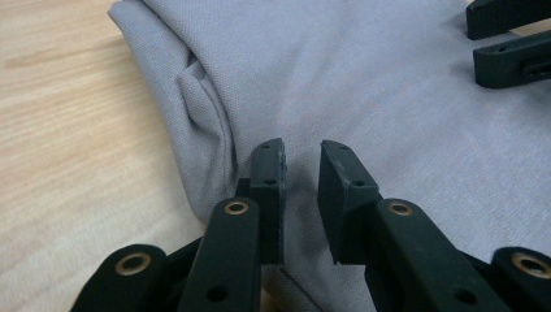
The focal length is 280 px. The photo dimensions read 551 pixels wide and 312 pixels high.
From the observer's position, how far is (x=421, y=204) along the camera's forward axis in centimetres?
10.0

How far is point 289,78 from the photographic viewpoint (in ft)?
0.42

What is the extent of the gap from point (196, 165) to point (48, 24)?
12.6 cm

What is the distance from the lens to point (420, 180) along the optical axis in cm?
10.5

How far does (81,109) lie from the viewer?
12.2 centimetres

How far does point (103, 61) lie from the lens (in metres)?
0.14

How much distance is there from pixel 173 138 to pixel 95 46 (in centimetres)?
8.6

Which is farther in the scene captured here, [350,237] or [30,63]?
[30,63]

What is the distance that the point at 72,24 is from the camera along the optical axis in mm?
147

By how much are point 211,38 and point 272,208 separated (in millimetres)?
87

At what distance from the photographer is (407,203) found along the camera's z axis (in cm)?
7.3

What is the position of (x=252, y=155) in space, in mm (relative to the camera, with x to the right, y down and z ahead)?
(-8, 0, 101)

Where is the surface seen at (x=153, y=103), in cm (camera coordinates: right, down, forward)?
(-5.3, -2.3, 12.2)

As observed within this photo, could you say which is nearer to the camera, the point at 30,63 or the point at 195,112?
the point at 195,112

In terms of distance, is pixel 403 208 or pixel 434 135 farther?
pixel 434 135

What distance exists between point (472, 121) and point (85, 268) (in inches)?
6.66

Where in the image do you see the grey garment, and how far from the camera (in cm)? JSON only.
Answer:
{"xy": [363, 83], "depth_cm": 13.6}

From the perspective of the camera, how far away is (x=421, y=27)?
174 millimetres
